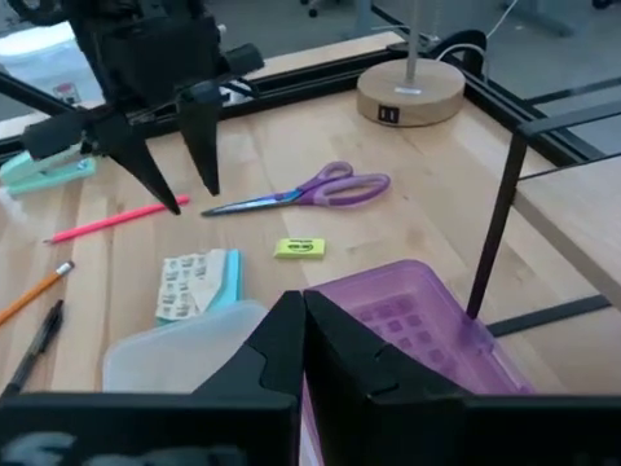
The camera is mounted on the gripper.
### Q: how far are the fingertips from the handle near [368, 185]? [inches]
15.1 in

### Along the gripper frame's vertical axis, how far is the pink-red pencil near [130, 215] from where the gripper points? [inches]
3.7 in down

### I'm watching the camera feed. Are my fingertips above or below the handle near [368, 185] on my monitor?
below

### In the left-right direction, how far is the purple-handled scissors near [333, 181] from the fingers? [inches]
2.8 in to the right

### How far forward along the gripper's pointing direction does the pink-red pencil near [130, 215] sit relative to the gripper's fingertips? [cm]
36.6 cm

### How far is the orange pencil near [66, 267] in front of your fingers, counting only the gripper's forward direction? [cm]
30.1 cm

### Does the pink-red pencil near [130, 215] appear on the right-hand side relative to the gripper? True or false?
false

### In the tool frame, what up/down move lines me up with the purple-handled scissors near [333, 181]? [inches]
2.1 in down

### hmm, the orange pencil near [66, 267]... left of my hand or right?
left

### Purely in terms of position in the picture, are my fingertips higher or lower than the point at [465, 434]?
higher

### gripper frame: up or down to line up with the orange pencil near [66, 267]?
down

